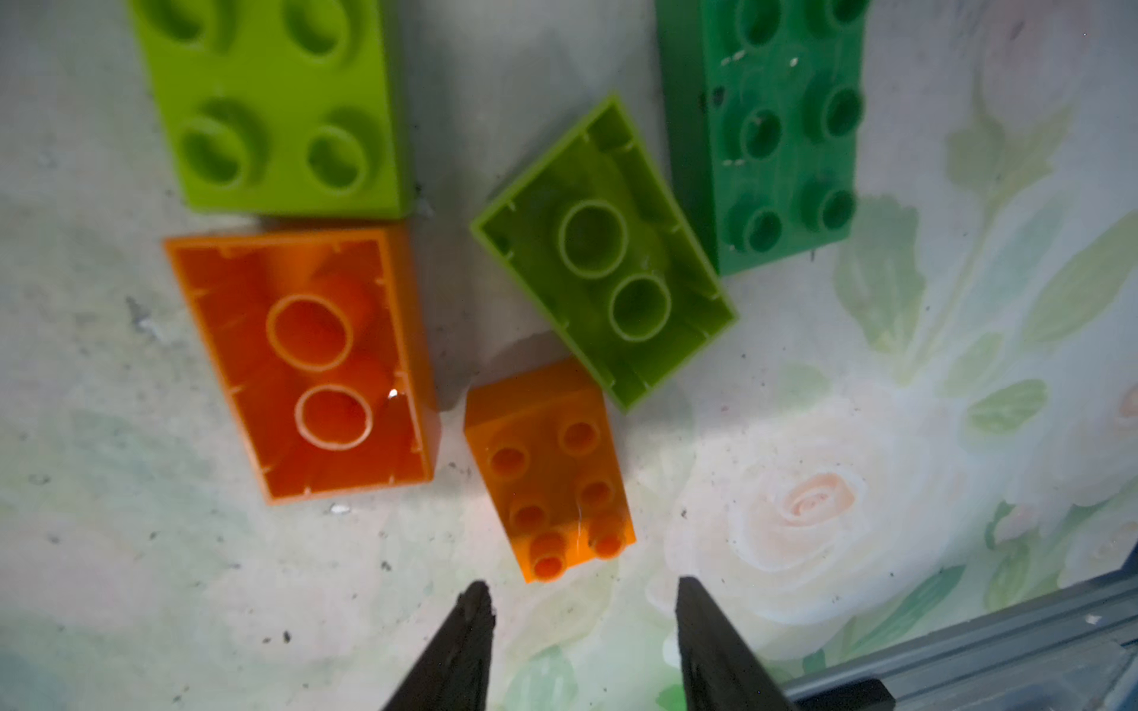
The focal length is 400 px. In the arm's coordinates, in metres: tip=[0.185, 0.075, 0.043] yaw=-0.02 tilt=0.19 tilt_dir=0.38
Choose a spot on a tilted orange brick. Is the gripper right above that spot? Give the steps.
Tilted orange brick: at (549, 469)
Going straight down, the gripper lands at: (571, 565)
Gap right in the image ≈ -0.005 m
Gap up in the image ≈ 0.026 m
Image right, in the arm's axes = (cos(yaw), sin(yaw)) = (cos(-0.02), sin(-0.02)) = (1.000, -0.020)
Image up, in the arm's axes = (-sin(yaw), cos(yaw)) = (0.020, 1.000)
Move = gap right × image right + gap up × image up = -0.005 × (1.000, -0.020) + 0.026 × (0.020, 1.000) = (-0.004, 0.026) m
New position = tip + move = (0.185, 0.075) + (-0.004, 0.026) = (0.181, 0.101) m
Length of the move = √((-0.004)² + 0.026²) = 0.026 m
Lined up (within 0.02 m)? 0.026 ≥ 0.02, so no
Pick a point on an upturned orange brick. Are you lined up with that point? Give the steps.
Upturned orange brick: at (309, 362)
Going straight down, the gripper lands at: (571, 565)
Gap right in the image ≈ -0.048 m
Gap up in the image ≈ 0.055 m
Image right, in the arm's axes = (cos(yaw), sin(yaw)) = (cos(-0.02), sin(-0.02)) = (1.000, -0.020)
Image up, in the arm's axes = (-sin(yaw), cos(yaw)) = (0.020, 1.000)
Move = gap right × image right + gap up × image up = -0.048 × (1.000, -0.020) + 0.055 × (0.020, 1.000) = (-0.047, 0.056) m
New position = tip + move = (0.185, 0.075) + (-0.047, 0.056) = (0.138, 0.131) m
Length of the move = √((-0.047)² + 0.056²) = 0.073 m
Lined up (within 0.02 m)? 0.073 ≥ 0.02, so no
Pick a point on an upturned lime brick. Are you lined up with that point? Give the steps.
Upturned lime brick: at (603, 253)
Going straight down, the gripper lands at: (571, 565)
Gap right in the image ≈ 0.007 m
Gap up in the image ≈ 0.072 m
Image right, in the arm's axes = (cos(yaw), sin(yaw)) = (cos(-0.02), sin(-0.02)) = (1.000, -0.020)
Image up, in the arm's axes = (-sin(yaw), cos(yaw)) = (0.020, 1.000)
Move = gap right × image right + gap up × image up = 0.007 × (1.000, -0.020) + 0.072 × (0.020, 1.000) = (0.008, 0.072) m
New position = tip + move = (0.185, 0.075) + (0.008, 0.072) = (0.193, 0.147) m
Length of the move = √(0.008² + 0.072²) = 0.072 m
Lined up (within 0.02 m)? 0.072 ≥ 0.02, so no
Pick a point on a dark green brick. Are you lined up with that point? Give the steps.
Dark green brick: at (774, 122)
Going straight down, the gripper lands at: (571, 565)
Gap right in the image ≈ 0.037 m
Gap up in the image ≈ 0.094 m
Image right, in the arm's axes = (cos(yaw), sin(yaw)) = (cos(-0.02), sin(-0.02)) = (1.000, -0.020)
Image up, in the arm's axes = (-sin(yaw), cos(yaw)) = (0.020, 1.000)
Move = gap right × image right + gap up × image up = 0.037 × (1.000, -0.020) + 0.094 × (0.020, 1.000) = (0.039, 0.093) m
New position = tip + move = (0.185, 0.075) + (0.039, 0.093) = (0.224, 0.168) m
Length of the move = √(0.039² + 0.093²) = 0.101 m
Lined up (within 0.02 m)? 0.101 ≥ 0.02, so no
